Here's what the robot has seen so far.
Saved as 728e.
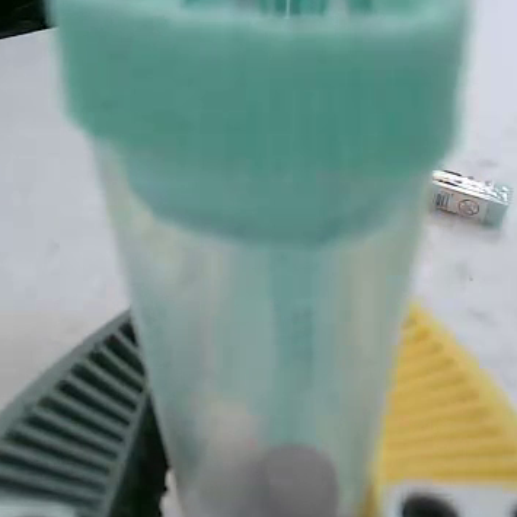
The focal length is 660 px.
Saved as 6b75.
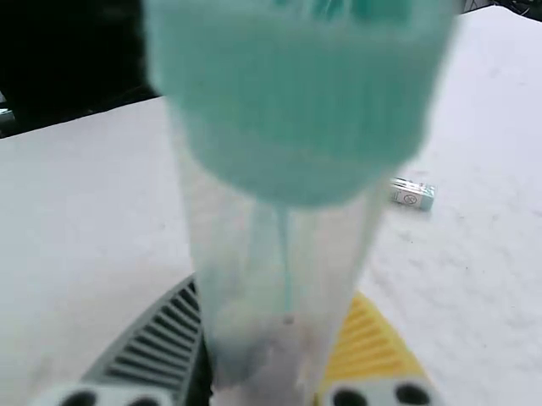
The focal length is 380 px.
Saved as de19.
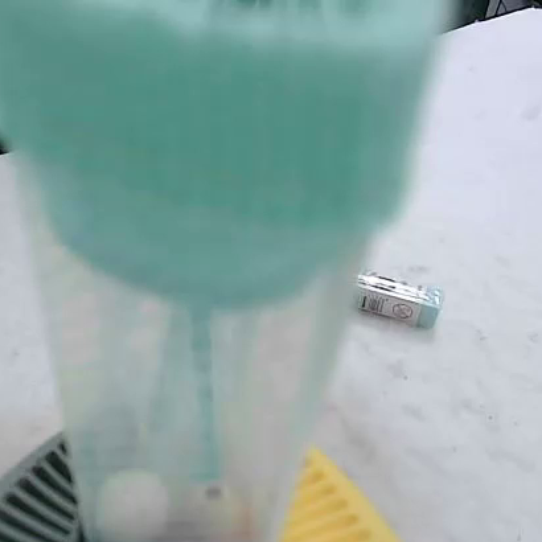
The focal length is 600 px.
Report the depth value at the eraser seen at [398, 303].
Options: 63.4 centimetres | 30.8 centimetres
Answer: 30.8 centimetres
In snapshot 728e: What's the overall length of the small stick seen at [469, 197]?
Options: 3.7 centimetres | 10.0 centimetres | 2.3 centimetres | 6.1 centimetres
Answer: 3.7 centimetres
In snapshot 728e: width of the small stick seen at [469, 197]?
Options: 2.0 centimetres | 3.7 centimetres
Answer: 2.0 centimetres
